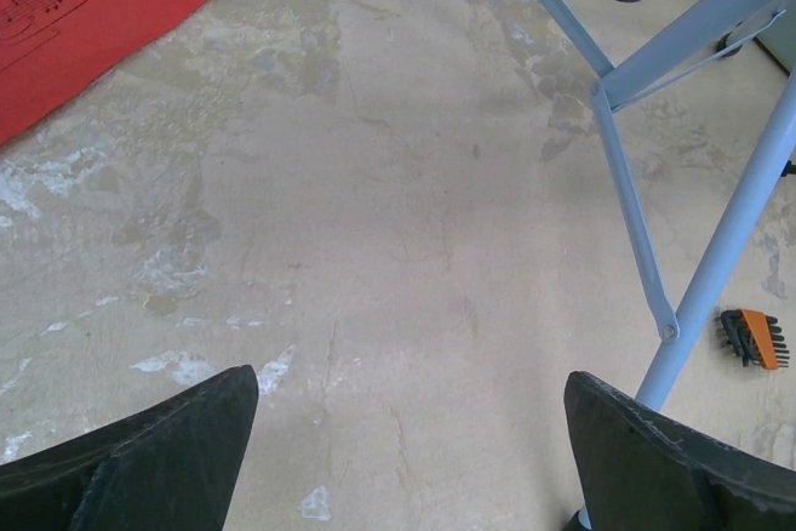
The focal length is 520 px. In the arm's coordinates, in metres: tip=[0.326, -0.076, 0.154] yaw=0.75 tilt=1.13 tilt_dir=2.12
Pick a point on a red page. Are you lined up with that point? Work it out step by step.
Red page: at (10, 53)
Spot straight below the gripper: (315, 401)
Gap right in the image ~ -0.158 m
Gap up in the image ~ 0.156 m
Image right, in the arm's axes = (cos(yaw), sin(yaw)) = (cos(0.75), sin(0.75)) = (0.732, 0.682)
Image up, in the arm's axes = (-sin(yaw), cos(yaw)) = (-0.682, 0.732)
Move = gap right * image right + gap up * image up = -0.158 * (0.732, 0.682) + 0.156 * (-0.682, 0.732) = (-0.222, 0.006) m
Target = tip + move = (0.326, -0.076) + (-0.222, 0.006) = (0.104, -0.070) m
Distance to move = sqrt((-0.222)**2 + 0.006**2) = 0.222 m
Lined up (within 0.02 m)? 0.222 >= 0.02, so no
